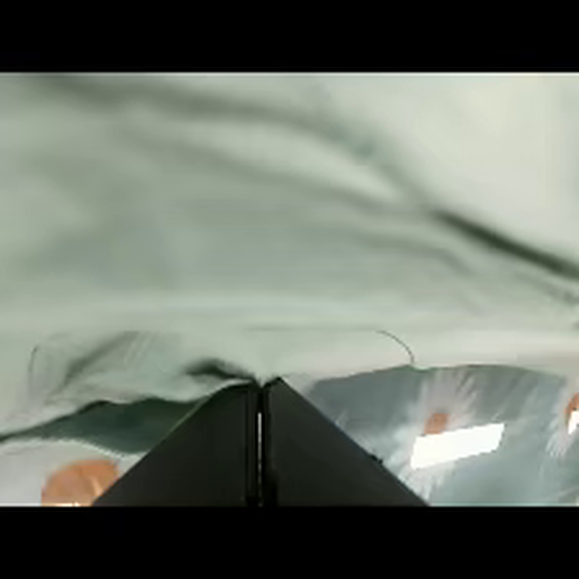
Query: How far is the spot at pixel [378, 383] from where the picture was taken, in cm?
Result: 43.1 cm
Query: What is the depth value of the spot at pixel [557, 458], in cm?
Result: 70.7 cm
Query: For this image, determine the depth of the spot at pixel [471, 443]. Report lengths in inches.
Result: 21.7 in
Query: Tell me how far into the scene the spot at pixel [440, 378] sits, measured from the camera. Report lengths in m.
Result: 0.486 m
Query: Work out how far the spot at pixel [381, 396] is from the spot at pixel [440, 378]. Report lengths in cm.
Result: 7.5 cm
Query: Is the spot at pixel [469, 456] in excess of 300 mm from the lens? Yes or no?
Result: yes
